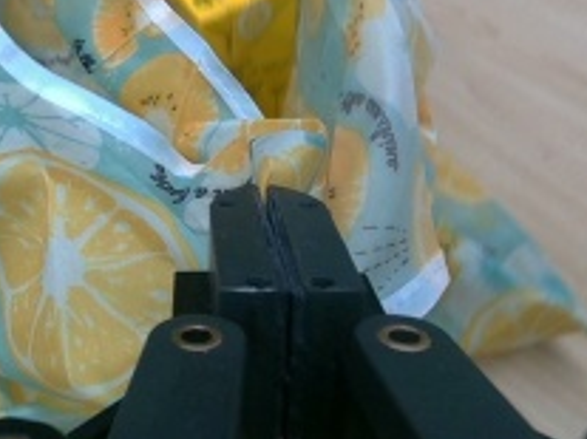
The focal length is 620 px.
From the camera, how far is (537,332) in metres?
0.251

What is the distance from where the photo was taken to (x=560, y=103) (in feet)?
1.129

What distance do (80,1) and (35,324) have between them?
10.4 cm

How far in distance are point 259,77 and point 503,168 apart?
5.53 inches

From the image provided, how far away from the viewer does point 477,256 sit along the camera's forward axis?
0.251 metres

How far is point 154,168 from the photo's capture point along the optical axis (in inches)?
5.61

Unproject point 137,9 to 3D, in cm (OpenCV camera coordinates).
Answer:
(-4.6, -6.2, 17.6)

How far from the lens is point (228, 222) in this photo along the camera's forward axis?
10.3 centimetres

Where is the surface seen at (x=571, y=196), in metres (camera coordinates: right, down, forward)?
(0.128, -0.011, 0.307)

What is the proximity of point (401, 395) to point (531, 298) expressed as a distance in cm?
19.4

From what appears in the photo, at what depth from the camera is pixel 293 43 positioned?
23.6cm

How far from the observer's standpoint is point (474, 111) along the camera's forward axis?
337 mm

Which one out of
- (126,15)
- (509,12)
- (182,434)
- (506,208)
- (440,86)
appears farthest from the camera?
(509,12)

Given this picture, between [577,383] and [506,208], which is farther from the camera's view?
[506,208]

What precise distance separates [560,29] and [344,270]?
351 mm

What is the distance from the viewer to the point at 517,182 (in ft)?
1.017

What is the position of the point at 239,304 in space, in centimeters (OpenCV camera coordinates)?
(-0.7, 1.1, 8.1)

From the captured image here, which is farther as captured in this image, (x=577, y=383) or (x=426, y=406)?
(x=577, y=383)

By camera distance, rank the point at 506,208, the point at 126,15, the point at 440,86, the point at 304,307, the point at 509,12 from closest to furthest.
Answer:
the point at 304,307 → the point at 126,15 → the point at 506,208 → the point at 440,86 → the point at 509,12

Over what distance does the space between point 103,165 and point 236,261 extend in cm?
6.7

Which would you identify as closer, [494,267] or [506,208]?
[494,267]

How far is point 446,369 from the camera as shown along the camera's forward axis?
6.8cm
